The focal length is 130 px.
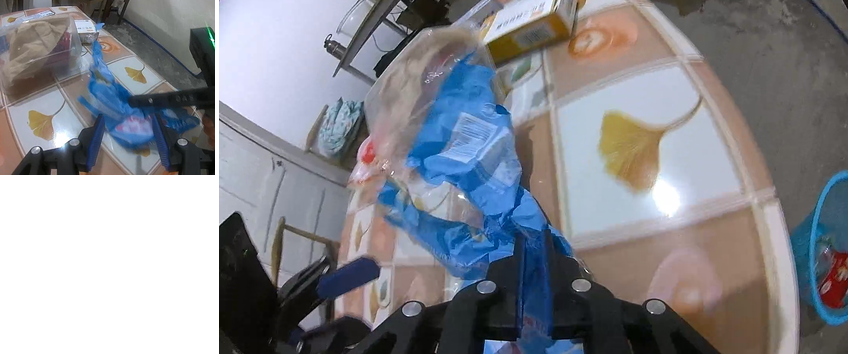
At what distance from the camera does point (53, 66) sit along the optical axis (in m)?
0.199

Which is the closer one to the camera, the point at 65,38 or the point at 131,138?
the point at 131,138

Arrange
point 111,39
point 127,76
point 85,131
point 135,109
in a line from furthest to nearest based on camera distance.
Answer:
point 111,39 → point 127,76 → point 135,109 → point 85,131

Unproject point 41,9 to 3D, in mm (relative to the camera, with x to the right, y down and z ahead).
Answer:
(-262, -282, 398)

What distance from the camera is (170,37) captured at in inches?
51.13

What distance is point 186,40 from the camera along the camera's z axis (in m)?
1.171

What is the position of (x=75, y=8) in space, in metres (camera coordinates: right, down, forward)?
(-0.137, -0.306, 0.455)

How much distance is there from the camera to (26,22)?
15.8 centimetres

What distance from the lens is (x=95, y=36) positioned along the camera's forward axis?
0.294m

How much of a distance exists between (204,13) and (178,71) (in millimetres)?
689

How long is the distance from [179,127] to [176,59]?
139.6 cm

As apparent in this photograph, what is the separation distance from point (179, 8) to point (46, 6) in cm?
156.3

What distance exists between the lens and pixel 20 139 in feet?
0.463

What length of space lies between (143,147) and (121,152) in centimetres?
3.5

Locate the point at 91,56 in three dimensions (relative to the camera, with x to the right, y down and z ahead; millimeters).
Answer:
(-36, -65, 277)

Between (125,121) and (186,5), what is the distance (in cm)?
145.8

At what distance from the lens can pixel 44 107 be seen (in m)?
0.182

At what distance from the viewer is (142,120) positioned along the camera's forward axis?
17.8 centimetres

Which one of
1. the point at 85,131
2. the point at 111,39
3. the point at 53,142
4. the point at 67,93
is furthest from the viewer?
the point at 111,39

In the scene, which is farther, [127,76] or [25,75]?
[127,76]

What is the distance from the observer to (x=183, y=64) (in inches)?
51.07

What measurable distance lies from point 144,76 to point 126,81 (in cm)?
4.7

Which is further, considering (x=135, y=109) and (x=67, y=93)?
(x=67, y=93)
